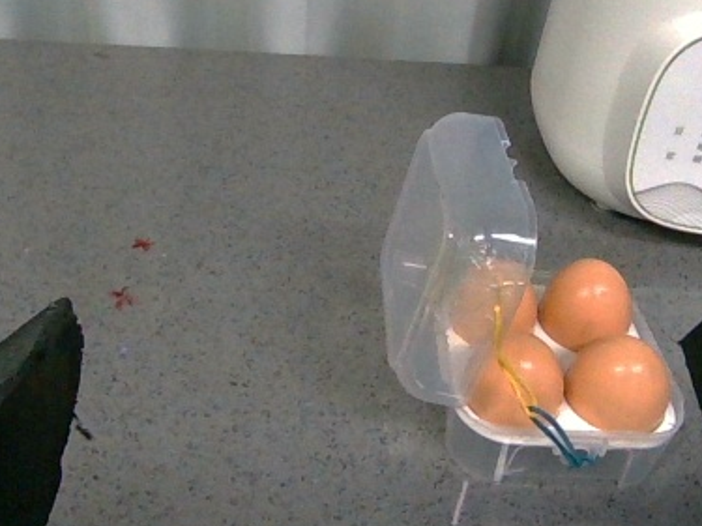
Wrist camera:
[request] Determine whether the box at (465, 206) is within 0.4m of the end-effector fingertips.
[reply] yep
